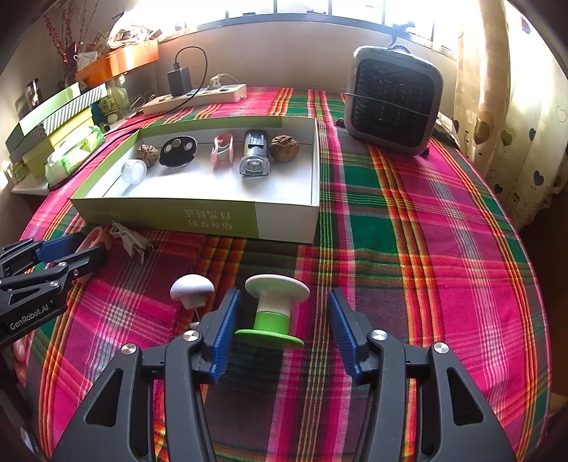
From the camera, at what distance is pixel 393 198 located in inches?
7.30

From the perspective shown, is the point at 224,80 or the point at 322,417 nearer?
the point at 322,417

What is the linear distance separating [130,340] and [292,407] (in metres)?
0.107

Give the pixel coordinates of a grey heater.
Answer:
(391, 103)

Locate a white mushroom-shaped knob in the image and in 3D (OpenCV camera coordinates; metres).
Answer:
(192, 284), at (-0.049, 0.025, 0.109)

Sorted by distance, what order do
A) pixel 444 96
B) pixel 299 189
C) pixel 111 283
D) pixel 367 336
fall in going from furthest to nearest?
pixel 444 96 > pixel 299 189 > pixel 111 283 > pixel 367 336

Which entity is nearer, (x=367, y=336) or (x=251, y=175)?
(x=367, y=336)

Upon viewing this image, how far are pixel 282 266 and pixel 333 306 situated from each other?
0.154 ft

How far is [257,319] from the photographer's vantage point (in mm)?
97

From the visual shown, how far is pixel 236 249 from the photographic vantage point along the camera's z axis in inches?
5.94

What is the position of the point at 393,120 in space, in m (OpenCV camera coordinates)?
(0.132, -0.140, 0.208)

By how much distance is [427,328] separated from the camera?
111 mm

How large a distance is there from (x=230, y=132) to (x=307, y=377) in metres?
0.253

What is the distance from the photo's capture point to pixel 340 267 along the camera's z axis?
141mm

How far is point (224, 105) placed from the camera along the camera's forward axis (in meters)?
0.356

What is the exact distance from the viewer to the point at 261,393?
9.3cm

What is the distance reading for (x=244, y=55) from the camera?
0.438 meters

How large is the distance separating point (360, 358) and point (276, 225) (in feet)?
0.310

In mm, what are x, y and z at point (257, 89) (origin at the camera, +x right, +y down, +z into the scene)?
(-60, -362, 440)
